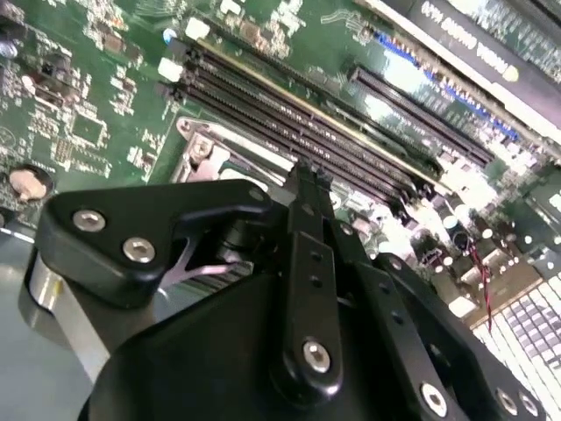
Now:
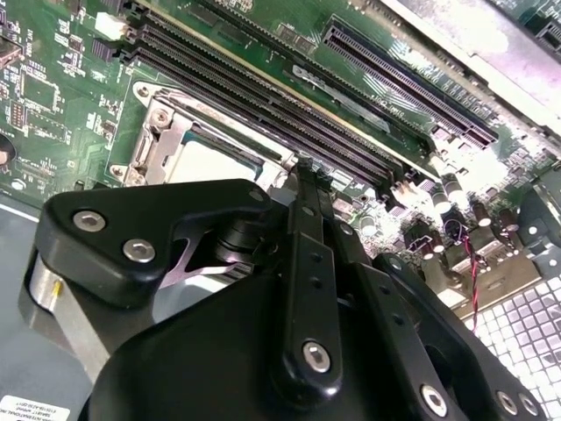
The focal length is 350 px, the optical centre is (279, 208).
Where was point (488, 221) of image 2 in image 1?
[490, 232]
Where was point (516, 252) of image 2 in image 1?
[517, 259]
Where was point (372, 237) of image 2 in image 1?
hidden
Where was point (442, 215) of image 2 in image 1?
[449, 230]
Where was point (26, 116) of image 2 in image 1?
[70, 151]
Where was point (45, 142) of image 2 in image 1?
[84, 176]
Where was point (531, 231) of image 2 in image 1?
[527, 240]
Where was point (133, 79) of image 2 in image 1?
[177, 116]
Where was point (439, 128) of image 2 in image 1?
[444, 152]
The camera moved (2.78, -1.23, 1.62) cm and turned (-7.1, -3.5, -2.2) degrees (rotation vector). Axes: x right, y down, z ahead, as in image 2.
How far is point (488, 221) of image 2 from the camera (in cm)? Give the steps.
Same point in image 1: (490, 232)
Lens distortion: small
Corrected for the turn = (490, 232) rotated by (7.1, 3.5, 2.2) degrees = (519, 197)
Parallax in x = 519 - 488 = 31 px
Pixels from centre = 519 - 279 = 240 px
Depth = (focal length * move right - pixels from centre * move ahead) / parallax = (350 * 2.78 - 240 * 1.62) / 31 = (973 - 388.8) / 31 = 584.2 / 31 = 18.8 cm
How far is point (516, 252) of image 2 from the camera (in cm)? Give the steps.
Same point in image 1: (517, 259)
Lens distortion: small
Corrected for the turn = (517, 259) rotated by (7.1, 3.5, 2.2) degrees = (545, 226)
Parallax in x = 545 - 516 = 29 px
Pixels from centre = 545 - 279 = 266 px
Depth = (focal length * move right - pixels from centre * move ahead) / parallax = (350 * 2.78 - 266 * 1.62) / 29 = (973 - 430.92) / 29 = 542.08 / 29 = 18.7 cm
